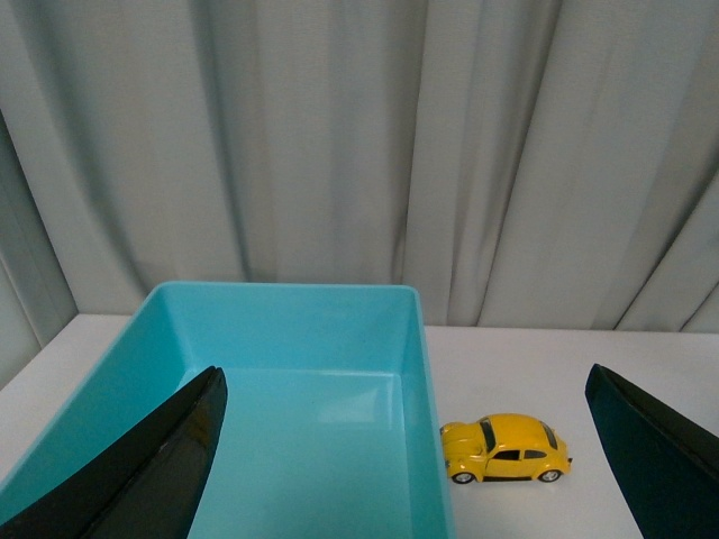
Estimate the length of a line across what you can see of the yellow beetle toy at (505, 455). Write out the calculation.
Actual span: about 5.1 cm
Edge pixels: (505, 413), (506, 480)
Span in pixels = sqrt((506 - 505)^2 + (480 - 413)^2) = 67 px
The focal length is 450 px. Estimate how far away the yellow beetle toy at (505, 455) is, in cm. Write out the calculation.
Distance from the camera = focal length * actual span / span in pixels = 450 * 5.1 / 67 = 34.3 cm
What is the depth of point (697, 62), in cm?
35.7
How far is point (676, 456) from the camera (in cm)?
7.4
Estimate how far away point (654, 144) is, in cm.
39.2
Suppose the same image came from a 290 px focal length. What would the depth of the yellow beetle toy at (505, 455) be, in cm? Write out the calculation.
Distance from the camera = focal length * actual span / span in pixels = 290 * 5.1 / 67 = 22.1 cm
